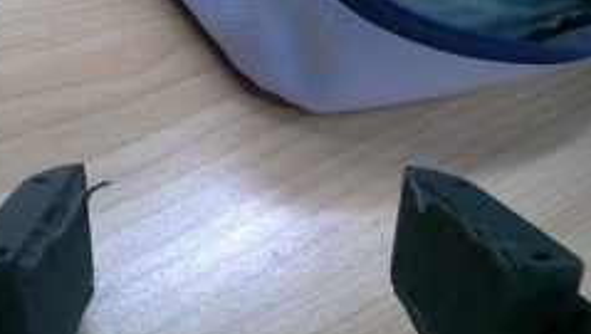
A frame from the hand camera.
### Which is nearer in depth, the surface at 295,258 or the surface at 68,194? Use a full sentence.
Of the surface at 295,258 and the surface at 68,194, the lower depth value goes to the surface at 68,194.

### How distant is the surface at 213,48 from the surface at 149,211? Use a full sentence.
The straight-line distance between the surface at 149,211 and the surface at 213,48 is 62 mm.

### How far away from the viewer does the surface at 278,33 sit? Use a full sentence.
The picture puts the surface at 278,33 at a depth of 141 mm.

### Which is the more faraway one, the surface at 149,211 or the surface at 362,206? Use a full sentence.
Between the surface at 149,211 and the surface at 362,206, the more distant from the lens is the surface at 362,206.

### What's the 3D distance the surface at 278,33 to the surface at 206,129? Use a full sentence.
The surface at 206,129 lies at a distance from the surface at 278,33 of about 31 mm.

